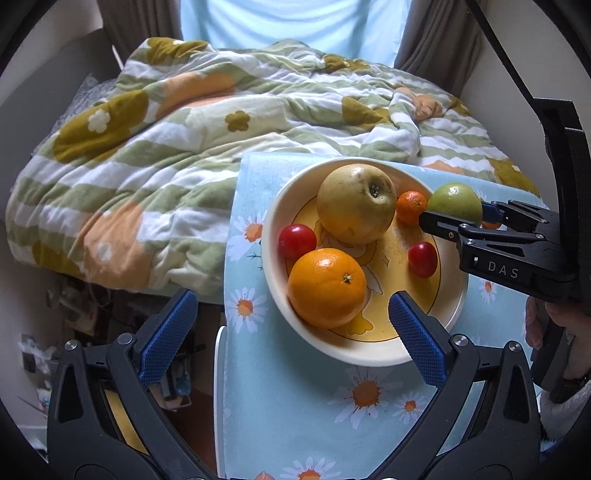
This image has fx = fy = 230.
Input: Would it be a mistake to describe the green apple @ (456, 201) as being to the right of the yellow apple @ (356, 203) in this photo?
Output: No.
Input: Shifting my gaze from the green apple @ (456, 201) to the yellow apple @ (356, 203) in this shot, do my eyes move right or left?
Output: Left.
